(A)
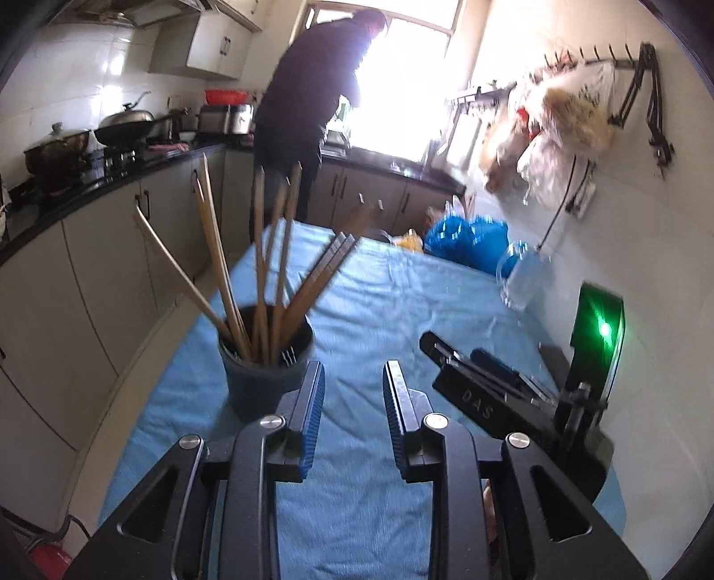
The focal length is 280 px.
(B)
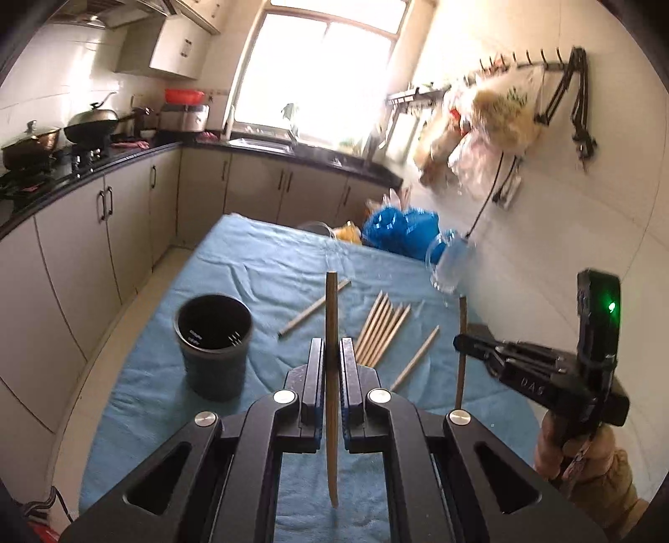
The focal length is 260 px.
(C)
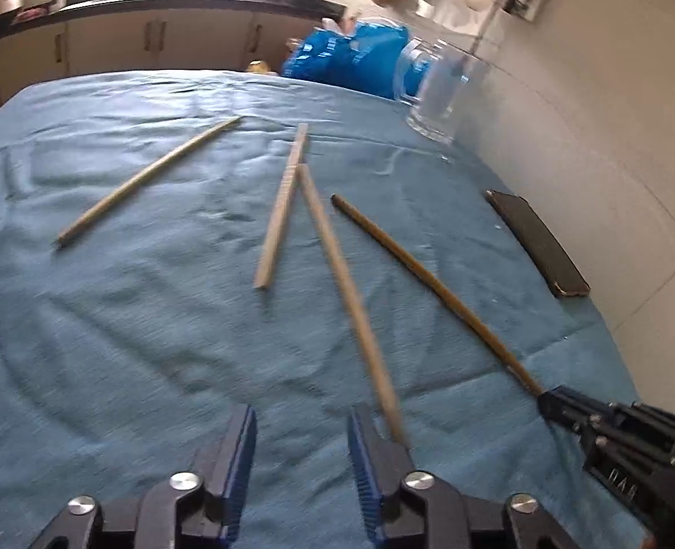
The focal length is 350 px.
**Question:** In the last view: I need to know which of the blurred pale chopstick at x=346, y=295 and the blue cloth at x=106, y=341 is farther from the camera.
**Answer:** blurred pale chopstick

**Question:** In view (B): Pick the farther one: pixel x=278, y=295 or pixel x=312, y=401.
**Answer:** pixel x=278, y=295

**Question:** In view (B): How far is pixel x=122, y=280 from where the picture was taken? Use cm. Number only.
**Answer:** 95.5

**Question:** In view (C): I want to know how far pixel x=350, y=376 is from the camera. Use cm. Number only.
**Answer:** 17.2

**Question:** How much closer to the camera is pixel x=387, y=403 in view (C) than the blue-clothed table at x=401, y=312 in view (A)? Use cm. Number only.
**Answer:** 29.2

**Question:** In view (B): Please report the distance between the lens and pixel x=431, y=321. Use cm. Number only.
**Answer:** 51.6

